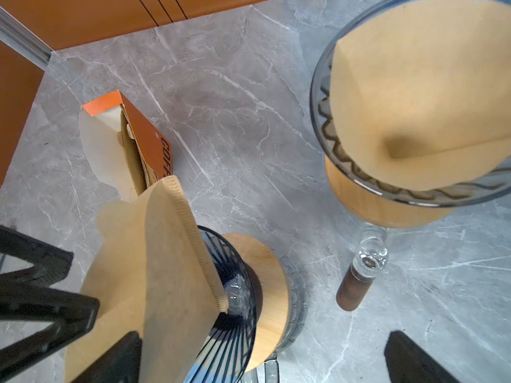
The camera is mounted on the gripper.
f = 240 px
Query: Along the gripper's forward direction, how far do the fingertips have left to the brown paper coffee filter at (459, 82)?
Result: 8.7 centimeters
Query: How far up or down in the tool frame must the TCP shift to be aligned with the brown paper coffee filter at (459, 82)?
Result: 8.4 centimeters up
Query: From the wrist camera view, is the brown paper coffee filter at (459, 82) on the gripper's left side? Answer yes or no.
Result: no
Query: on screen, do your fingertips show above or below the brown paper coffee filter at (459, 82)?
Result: below
